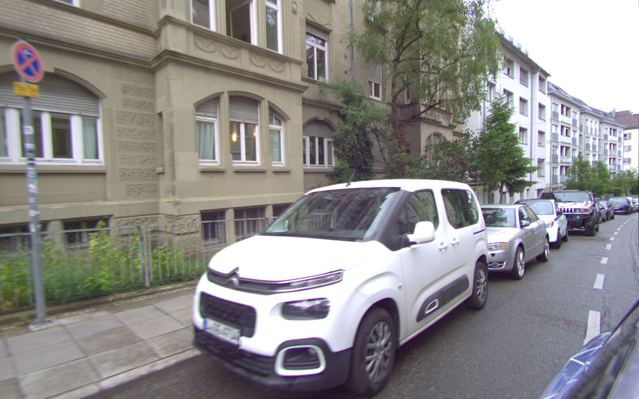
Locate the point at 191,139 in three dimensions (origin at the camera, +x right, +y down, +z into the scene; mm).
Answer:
(-3009, -1319, 8030)

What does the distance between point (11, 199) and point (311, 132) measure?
8962 millimetres

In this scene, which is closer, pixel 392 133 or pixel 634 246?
pixel 634 246

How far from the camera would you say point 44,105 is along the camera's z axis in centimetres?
696

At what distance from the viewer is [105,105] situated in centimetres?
760

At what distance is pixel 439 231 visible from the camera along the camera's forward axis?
11.8ft

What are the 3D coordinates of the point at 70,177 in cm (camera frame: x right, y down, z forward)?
(-535, -39, 723)

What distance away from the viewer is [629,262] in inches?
304

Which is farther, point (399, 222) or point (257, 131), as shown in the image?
point (257, 131)

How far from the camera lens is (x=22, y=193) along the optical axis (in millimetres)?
6658

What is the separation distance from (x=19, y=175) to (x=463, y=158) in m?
14.0

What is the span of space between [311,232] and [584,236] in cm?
1403

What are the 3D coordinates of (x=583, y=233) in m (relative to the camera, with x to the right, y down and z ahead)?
(12.01, 1.61, 14.78)

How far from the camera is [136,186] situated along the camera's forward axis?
808 cm

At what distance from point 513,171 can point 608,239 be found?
13.4 metres

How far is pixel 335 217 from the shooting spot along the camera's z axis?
4833 millimetres

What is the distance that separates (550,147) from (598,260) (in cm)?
4356

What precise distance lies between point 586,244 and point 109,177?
557 inches

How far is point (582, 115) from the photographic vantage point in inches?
2068

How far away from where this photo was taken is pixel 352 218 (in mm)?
5124

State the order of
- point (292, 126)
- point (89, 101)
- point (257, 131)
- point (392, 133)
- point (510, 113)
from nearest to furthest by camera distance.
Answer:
point (89, 101) → point (257, 131) → point (292, 126) → point (392, 133) → point (510, 113)

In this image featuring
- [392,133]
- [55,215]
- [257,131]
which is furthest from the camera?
[392,133]
